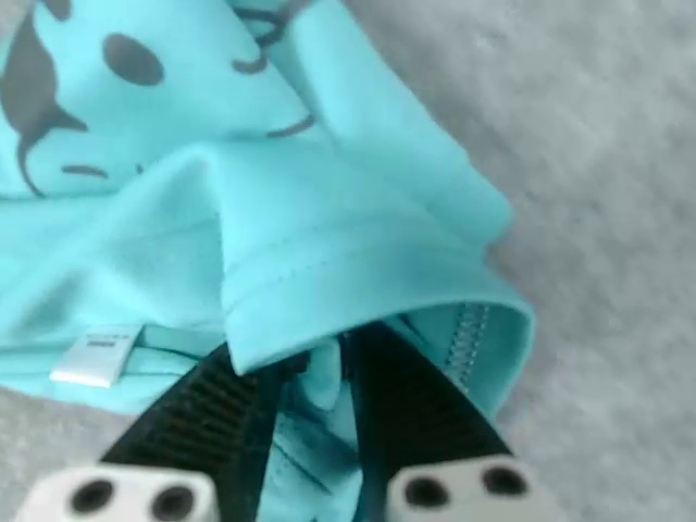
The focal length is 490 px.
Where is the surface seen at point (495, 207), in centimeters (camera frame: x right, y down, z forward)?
(4.0, -1.3, 13.0)

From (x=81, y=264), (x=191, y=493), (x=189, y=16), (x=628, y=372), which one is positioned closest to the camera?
(x=191, y=493)

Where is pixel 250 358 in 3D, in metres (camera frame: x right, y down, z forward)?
(-0.019, 0.021, 0.103)

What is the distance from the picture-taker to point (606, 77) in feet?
0.38

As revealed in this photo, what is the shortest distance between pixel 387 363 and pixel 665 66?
0.09 m

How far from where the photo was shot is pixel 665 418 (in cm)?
16.8

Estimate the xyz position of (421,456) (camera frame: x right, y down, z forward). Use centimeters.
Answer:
(1.3, 3.4, 8.4)

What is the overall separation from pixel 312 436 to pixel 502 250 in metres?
0.07

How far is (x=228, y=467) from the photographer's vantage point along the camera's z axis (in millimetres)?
82

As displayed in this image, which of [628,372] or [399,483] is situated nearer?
[399,483]

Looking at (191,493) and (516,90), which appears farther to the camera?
(516,90)

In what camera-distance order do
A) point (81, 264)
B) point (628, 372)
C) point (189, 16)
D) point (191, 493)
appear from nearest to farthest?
point (191, 493), point (189, 16), point (81, 264), point (628, 372)

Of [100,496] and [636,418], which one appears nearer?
[100,496]

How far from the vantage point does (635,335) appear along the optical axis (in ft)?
0.50

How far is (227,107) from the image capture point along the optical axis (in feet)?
0.38

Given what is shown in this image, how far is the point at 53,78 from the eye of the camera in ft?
0.37

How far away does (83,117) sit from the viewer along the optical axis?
11.8 centimetres

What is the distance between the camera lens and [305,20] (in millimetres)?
109

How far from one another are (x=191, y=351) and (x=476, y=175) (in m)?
0.10

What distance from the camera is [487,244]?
0.452 ft

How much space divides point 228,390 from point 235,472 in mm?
20

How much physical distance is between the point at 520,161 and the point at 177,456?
0.10 meters

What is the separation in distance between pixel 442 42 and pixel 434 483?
9.3 centimetres
